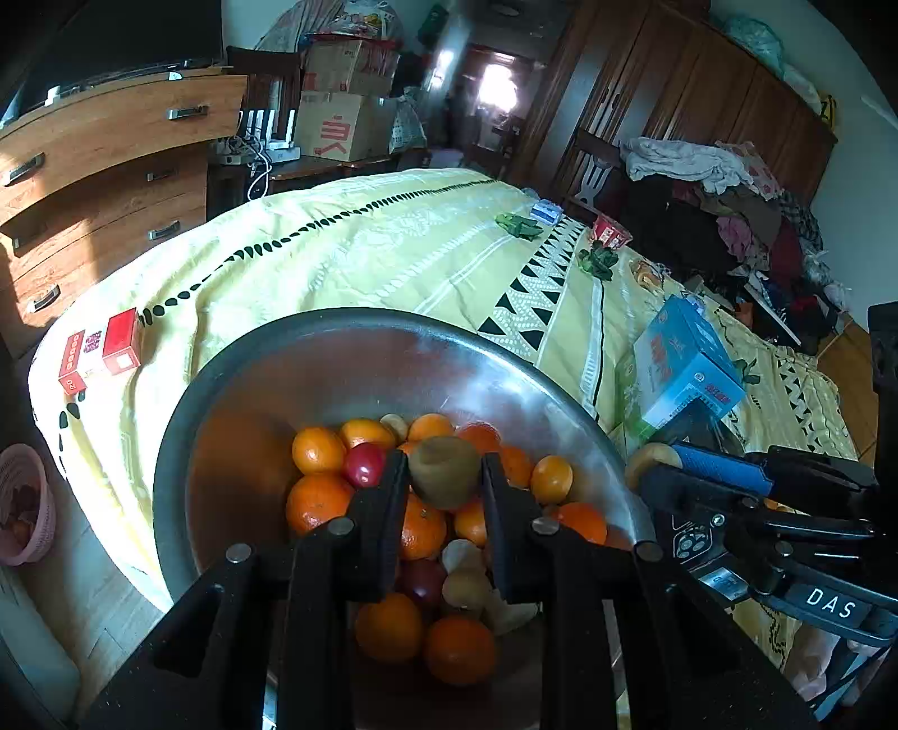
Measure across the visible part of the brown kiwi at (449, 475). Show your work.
Physical span ≈ 2.7 cm
Edges: (432, 436), (462, 506)
Span in pixels = √((462 - 432)² + (506 - 436)²) = 76 px
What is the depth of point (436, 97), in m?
1.780
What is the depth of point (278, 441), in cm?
19.0
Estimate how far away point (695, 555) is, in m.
0.173
